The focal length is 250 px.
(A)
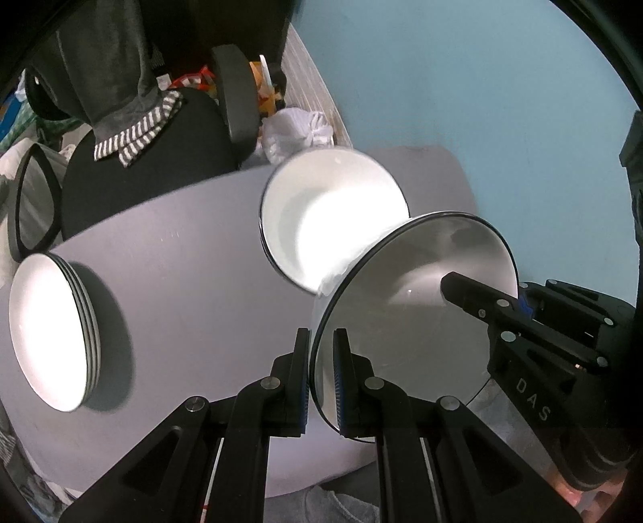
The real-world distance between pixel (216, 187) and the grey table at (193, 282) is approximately 96mm.
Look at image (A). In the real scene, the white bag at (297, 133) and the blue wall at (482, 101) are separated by 482mm, point to point.
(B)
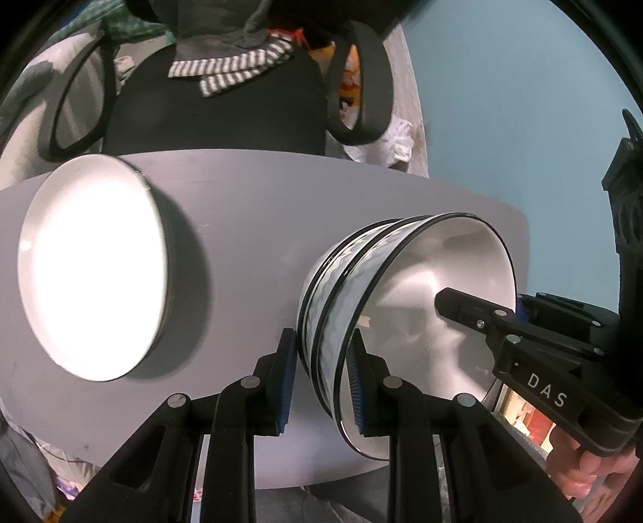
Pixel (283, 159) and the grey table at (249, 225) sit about 62mm from each other.
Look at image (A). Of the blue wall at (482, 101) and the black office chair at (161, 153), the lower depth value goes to the blue wall.
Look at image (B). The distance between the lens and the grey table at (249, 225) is 185mm.
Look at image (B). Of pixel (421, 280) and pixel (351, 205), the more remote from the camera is pixel (351, 205).
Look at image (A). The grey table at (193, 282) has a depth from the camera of 211mm.
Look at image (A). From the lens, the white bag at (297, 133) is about 584mm away.
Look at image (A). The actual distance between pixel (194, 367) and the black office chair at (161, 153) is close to 455mm.
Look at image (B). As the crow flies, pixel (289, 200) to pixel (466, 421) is 186mm.
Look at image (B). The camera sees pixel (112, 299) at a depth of 137mm.
